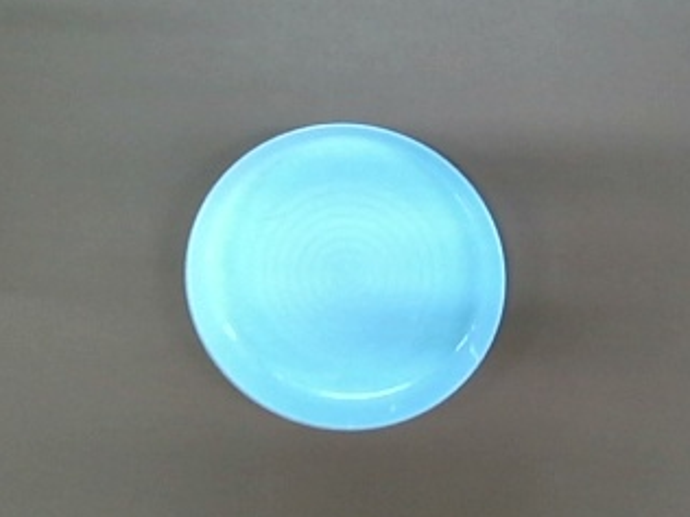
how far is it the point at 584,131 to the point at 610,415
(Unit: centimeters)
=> 18 centimeters
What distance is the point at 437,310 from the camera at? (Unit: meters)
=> 0.51 meters
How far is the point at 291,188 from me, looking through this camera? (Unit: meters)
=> 0.50 meters
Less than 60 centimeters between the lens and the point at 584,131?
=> yes
